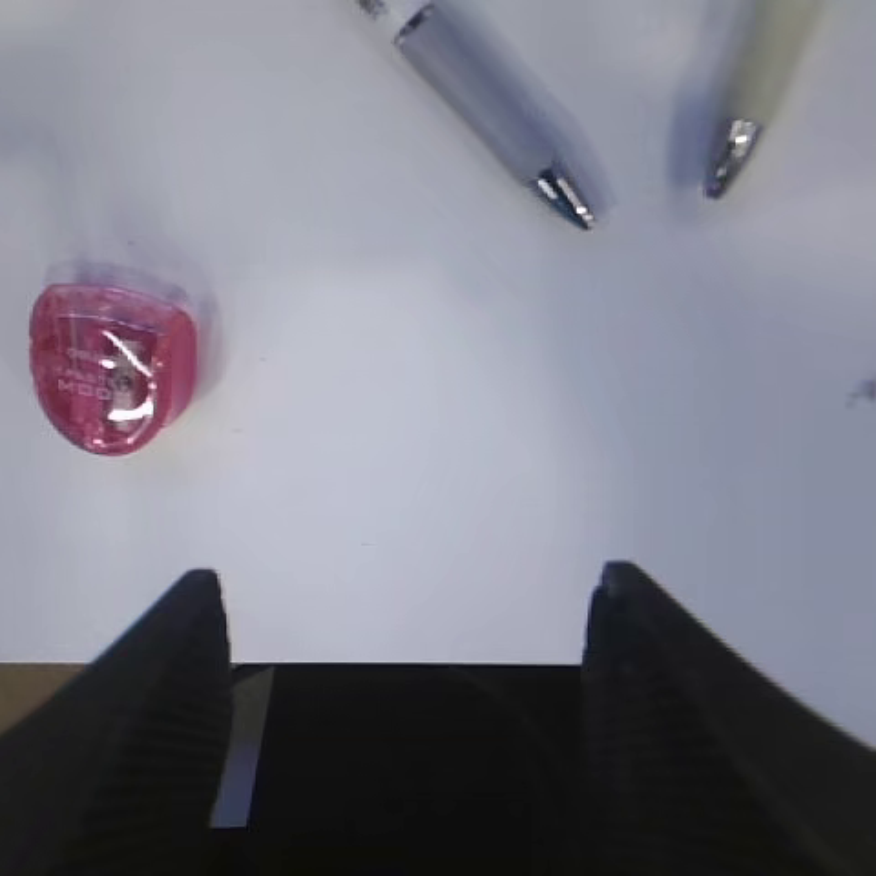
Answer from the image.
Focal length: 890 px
I'd like to know the distance between the pale green pen seen at <752, 83> and the sharpener seen at <115, 365>.
15.4 cm
I need the width of the sharpener seen at <115, 365>.
3.9 cm
ok so the pale green pen seen at <752, 83> and the sharpener seen at <115, 365>, which one is further away from the camera in this shot
The sharpener
